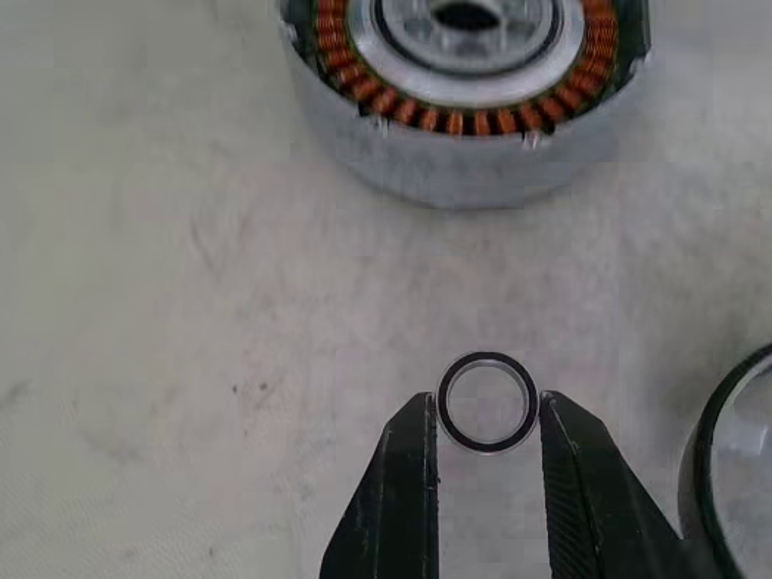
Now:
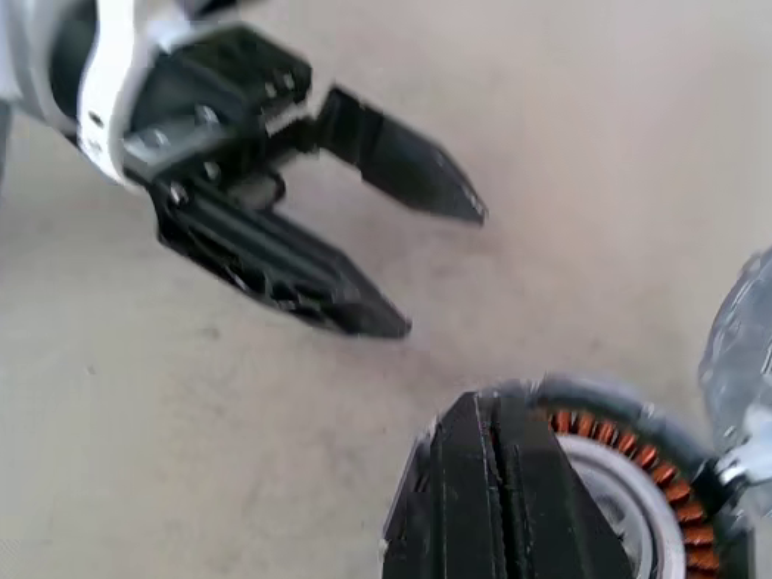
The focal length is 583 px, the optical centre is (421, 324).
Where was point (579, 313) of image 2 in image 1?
out of view
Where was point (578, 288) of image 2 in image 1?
out of view
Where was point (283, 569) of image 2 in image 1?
[180, 110]
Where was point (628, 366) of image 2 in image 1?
out of view
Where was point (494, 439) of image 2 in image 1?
on the gripper
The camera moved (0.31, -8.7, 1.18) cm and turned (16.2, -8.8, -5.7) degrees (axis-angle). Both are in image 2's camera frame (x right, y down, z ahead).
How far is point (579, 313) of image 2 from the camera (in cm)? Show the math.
In image 1: out of view, so can't triangulate
Depth ≈ 21.8 cm
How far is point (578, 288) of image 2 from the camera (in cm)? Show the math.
In image 1: out of view, so can't triangulate
Depth ≈ 22.6 cm
